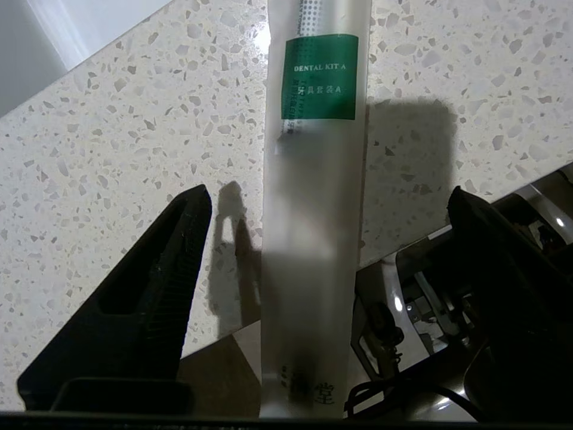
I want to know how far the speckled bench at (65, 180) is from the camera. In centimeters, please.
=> About 16.8 cm.
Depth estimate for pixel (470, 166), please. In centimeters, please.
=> Approximately 14.4 cm.
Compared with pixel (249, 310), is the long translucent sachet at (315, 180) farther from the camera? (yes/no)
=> No
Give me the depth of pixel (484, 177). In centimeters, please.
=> The depth is 14.4 cm.
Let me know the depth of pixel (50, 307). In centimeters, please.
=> Approximately 17.6 cm.
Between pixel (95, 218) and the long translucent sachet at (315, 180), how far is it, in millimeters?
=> Around 99 mm.
